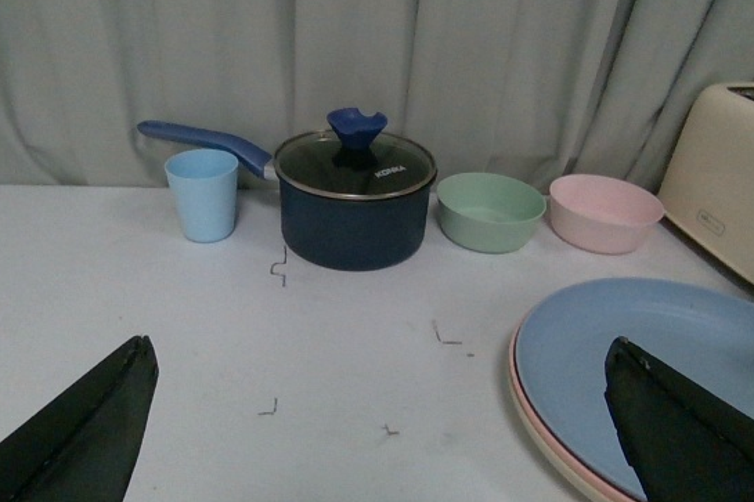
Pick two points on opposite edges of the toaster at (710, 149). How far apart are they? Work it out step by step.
Actual size ≈ 18.5 cm
Endpoints: (710, 86), (710, 252)
Size in pixels = 252 - 86 = 166 px
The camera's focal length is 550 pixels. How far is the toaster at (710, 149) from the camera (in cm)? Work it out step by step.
Distance from the camera = focal length × actual size / size in pixels = 550 × 18.5 / 166 = 61.3 cm
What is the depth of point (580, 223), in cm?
60.9
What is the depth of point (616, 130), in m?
0.67
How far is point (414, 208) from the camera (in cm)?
55.8
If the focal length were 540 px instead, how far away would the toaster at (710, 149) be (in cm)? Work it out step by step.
Distance from the camera = focal length × actual size / size in pixels = 540 × 18.5 / 166 = 60.2 cm
